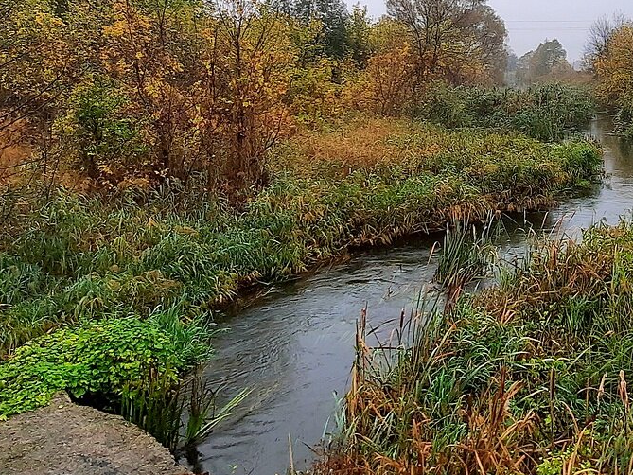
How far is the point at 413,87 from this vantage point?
19565 mm

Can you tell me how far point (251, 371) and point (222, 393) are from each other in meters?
0.45

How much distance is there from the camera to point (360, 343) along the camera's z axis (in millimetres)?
4258

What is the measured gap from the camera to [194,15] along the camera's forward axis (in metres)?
9.06

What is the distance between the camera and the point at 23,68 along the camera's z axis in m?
6.29

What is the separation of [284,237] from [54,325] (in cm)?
358

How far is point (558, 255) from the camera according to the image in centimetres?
616

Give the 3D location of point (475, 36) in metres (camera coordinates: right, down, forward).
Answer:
(6.59, -8.45, 23.89)

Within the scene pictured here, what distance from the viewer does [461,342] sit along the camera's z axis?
15.3 ft

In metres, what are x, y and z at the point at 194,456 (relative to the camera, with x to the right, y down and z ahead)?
(-0.89, 1.56, 4.10)

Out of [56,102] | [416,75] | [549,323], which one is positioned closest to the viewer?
[549,323]

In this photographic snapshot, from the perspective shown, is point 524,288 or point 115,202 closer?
point 524,288

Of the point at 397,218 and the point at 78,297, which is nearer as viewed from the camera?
the point at 78,297

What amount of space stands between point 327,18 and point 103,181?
16243mm

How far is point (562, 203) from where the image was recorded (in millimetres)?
11814

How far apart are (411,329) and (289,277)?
2.28 meters

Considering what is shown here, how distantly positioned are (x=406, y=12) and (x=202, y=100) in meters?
15.2

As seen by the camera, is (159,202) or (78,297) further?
(159,202)

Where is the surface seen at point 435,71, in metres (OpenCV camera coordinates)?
(4.42, -6.27, 21.38)

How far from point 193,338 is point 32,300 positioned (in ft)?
5.47

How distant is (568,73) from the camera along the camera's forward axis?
42182 millimetres

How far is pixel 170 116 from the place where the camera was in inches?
328

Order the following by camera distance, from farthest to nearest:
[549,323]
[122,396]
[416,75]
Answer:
1. [416,75]
2. [549,323]
3. [122,396]
